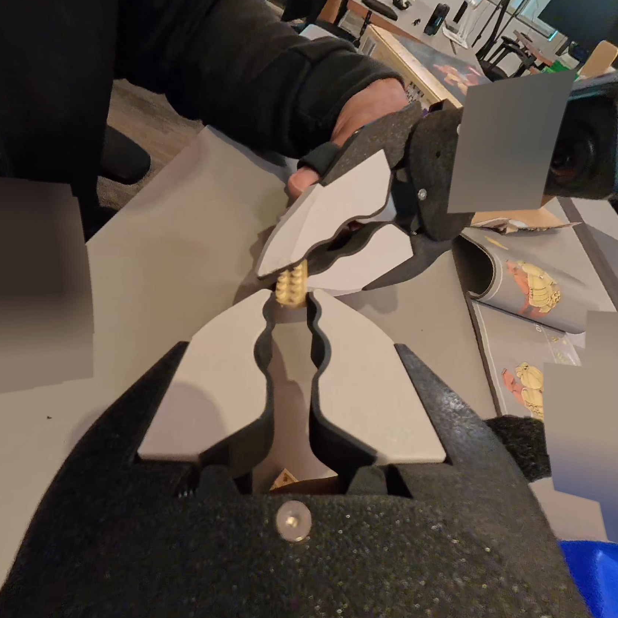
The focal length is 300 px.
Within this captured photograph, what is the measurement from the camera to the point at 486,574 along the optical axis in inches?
1.77

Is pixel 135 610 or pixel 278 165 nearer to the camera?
pixel 135 610

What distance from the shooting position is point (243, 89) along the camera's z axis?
0.276m

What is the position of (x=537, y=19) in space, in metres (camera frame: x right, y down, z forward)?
(3.100, -3.947, 4.349)

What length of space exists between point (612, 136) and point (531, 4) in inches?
250.68

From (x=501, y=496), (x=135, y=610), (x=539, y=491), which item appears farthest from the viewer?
(x=539, y=491)

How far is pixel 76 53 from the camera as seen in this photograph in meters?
0.183

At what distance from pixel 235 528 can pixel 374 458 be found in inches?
1.22

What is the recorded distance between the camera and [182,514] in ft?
0.158

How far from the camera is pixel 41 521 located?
4.9 centimetres

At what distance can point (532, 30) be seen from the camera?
4.448 metres

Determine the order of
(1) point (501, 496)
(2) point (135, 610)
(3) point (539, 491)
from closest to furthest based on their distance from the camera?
(2) point (135, 610) < (1) point (501, 496) < (3) point (539, 491)

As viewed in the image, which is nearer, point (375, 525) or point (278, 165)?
point (375, 525)

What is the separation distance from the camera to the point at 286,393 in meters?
0.185

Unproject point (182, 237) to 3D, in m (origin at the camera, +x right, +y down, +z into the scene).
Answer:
(-0.095, -0.053, 0.219)

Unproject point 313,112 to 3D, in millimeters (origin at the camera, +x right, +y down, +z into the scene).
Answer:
(3, -171, 264)

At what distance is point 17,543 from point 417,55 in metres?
0.662

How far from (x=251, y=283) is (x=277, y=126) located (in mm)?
166

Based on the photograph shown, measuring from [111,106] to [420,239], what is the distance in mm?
1962

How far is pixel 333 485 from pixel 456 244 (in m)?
0.309

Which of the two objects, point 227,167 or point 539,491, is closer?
point 539,491

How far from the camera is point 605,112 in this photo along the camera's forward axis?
0.371ft

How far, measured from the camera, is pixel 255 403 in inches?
2.90
